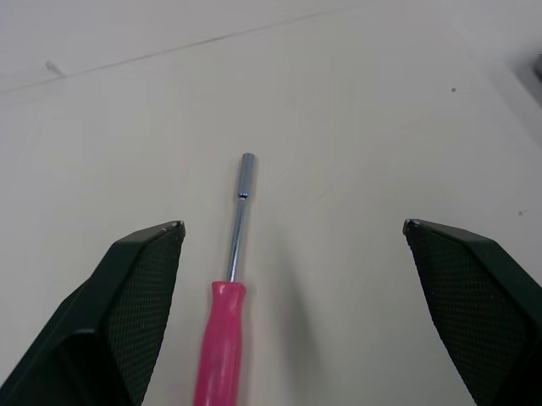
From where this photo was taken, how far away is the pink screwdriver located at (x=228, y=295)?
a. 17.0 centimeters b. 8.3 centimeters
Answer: a
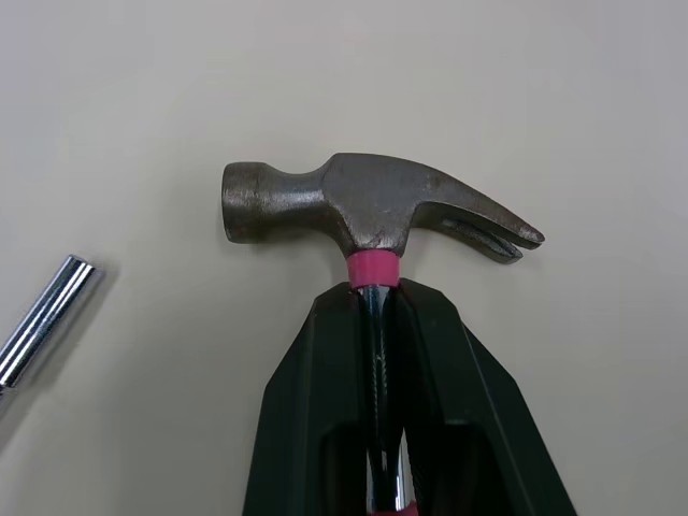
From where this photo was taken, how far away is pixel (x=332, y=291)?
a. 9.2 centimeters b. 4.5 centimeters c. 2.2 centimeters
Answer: a
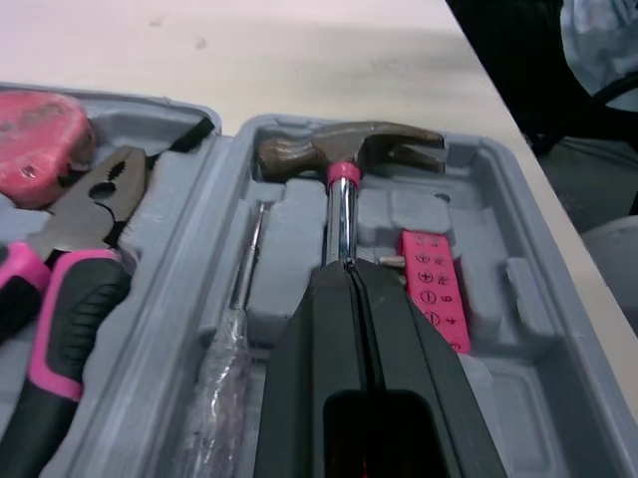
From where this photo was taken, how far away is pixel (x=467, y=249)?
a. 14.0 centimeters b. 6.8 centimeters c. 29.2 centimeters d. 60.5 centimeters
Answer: a
